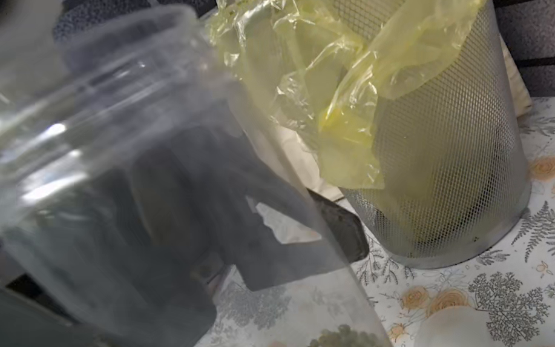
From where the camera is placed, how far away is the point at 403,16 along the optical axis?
26.2 cm

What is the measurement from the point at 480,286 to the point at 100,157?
34.9 cm

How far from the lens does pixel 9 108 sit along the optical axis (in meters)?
0.09

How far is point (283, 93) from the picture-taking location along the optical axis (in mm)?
317

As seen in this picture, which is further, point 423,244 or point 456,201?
point 423,244

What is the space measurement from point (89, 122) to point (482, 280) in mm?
354

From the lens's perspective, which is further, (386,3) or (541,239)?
(541,239)

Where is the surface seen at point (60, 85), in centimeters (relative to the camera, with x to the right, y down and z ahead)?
(-3.6, -1.3, 8.8)

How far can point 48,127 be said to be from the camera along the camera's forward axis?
0.282 ft

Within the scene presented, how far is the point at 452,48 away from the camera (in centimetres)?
26.6

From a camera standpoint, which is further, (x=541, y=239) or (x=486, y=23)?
(x=541, y=239)

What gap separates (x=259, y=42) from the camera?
307mm

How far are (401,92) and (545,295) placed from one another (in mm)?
201

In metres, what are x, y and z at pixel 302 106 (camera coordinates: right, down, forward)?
(0.021, -0.043, 0.305)

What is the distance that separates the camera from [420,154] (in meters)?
0.32

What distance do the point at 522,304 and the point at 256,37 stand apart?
0.28 metres

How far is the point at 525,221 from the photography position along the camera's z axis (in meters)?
0.36
